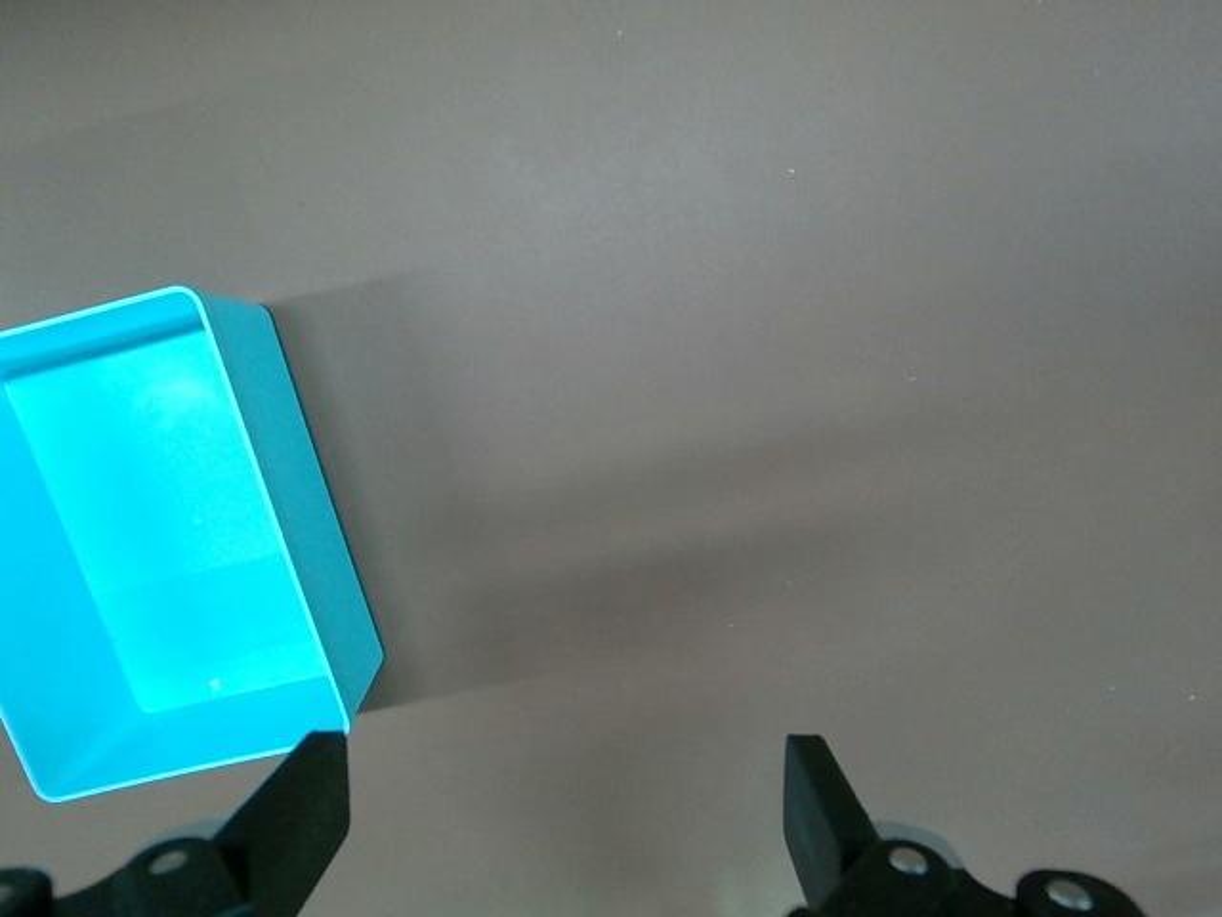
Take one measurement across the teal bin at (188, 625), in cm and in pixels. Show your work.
Real size ≈ 32.8 cm
Opposite edges: (91, 310), (213, 766)
Size in the image = √((213 − 91)² + (766 − 310)²) = 472 px
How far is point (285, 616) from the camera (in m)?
0.604
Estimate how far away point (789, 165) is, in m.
0.518
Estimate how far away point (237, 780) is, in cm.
64.0
